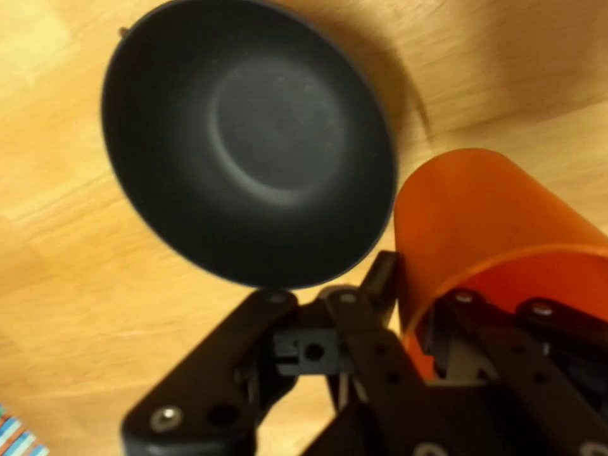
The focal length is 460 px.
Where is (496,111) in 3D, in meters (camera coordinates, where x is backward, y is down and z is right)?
(-0.264, -0.067, 0.111)

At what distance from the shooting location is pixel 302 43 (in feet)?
0.84

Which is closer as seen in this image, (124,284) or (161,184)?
(161,184)

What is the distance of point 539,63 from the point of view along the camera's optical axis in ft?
0.81

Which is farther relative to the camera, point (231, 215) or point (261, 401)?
point (231, 215)

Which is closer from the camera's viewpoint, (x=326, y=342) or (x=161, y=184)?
(x=326, y=342)

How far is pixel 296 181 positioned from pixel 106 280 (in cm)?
24.4

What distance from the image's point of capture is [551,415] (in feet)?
0.25

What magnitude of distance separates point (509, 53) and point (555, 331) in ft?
0.62

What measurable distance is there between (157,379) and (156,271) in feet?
0.53

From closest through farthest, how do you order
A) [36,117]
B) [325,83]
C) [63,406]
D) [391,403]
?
[391,403], [325,83], [36,117], [63,406]

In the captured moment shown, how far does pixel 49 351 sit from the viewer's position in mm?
557

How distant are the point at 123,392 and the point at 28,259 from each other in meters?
0.19

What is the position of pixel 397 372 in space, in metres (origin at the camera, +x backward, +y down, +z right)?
(-0.089, 0.028, 0.018)

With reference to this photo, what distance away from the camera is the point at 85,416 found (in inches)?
24.17

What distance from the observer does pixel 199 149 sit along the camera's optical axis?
1.065 feet

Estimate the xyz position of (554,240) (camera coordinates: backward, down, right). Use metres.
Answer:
(-0.123, 0.003, 0.067)

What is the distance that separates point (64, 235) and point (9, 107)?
121 mm

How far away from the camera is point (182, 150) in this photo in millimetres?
320

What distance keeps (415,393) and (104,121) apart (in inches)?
10.12

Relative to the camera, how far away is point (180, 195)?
32.2cm

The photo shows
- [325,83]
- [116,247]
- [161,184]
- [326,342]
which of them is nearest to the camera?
[326,342]

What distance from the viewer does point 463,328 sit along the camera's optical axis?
0.11 m
